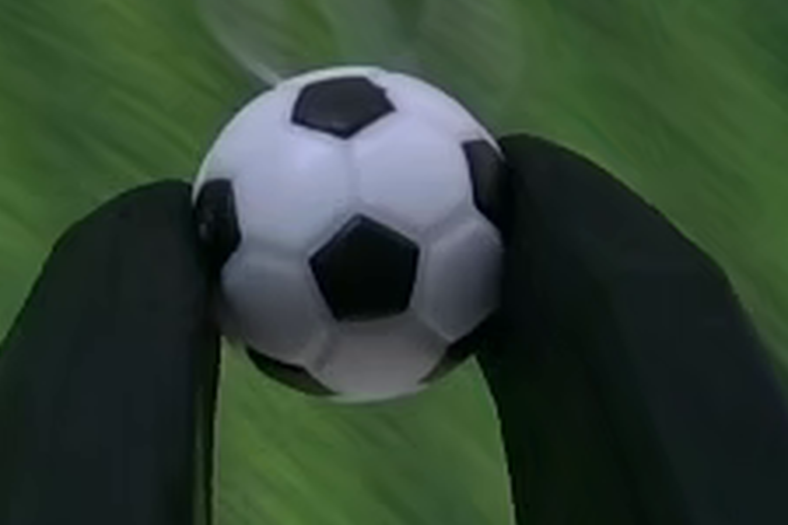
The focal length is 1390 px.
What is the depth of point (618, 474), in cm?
6.6
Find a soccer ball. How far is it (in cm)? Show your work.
Position in the image: (355, 183)
Edge pixels: (350, 68), (350, 400)
Apparent span = 400 − 68 = 332 px
Actual span ≈ 2.3 cm
Depth = focal length × actual span ÷ apparent span = 1390 × 2.3 ÷ 332 = 9.6 cm
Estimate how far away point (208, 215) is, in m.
0.09
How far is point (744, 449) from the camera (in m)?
0.07
